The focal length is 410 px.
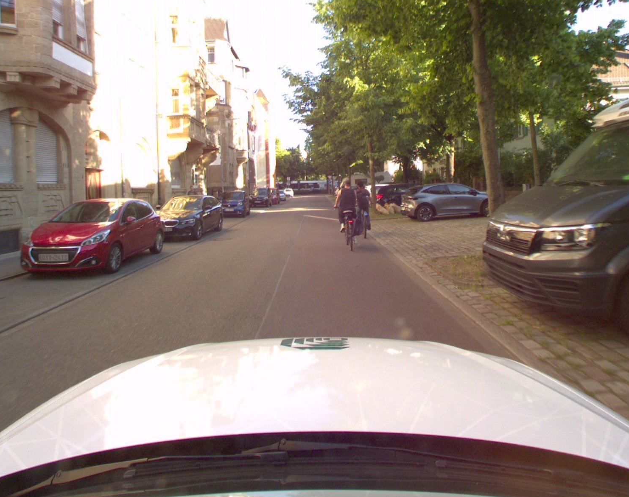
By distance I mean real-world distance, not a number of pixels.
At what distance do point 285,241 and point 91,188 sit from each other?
8.01 meters

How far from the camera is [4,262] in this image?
32.1 feet

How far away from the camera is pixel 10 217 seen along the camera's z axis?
1013cm

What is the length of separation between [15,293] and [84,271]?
3.57 ft

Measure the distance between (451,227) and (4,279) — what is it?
1194 cm

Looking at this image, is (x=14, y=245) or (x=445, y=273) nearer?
(x=445, y=273)

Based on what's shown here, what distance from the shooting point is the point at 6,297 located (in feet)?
22.2

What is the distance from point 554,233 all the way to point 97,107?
48.8 ft

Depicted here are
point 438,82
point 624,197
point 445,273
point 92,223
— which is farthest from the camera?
point 438,82

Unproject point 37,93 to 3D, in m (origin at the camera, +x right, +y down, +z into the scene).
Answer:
(-7.12, -3.90, 9.97)

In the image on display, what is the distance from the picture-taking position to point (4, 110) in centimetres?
944

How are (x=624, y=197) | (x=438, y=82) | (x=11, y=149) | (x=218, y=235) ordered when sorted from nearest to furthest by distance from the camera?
(x=624, y=197) → (x=438, y=82) → (x=11, y=149) → (x=218, y=235)

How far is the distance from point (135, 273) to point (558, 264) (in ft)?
24.9

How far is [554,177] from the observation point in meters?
5.19

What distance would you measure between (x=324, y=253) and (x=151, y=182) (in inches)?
501

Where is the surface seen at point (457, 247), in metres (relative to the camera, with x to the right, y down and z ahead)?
(3.30, -0.07, 9.67)

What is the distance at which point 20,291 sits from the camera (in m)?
7.10

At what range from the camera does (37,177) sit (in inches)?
441

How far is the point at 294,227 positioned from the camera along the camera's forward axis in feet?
55.2

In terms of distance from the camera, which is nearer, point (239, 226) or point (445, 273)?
point (445, 273)

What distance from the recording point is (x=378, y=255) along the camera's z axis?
379 inches

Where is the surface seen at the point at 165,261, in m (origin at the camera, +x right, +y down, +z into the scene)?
(-3.58, 0.27, 9.98)

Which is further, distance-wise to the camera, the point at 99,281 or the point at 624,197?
the point at 99,281
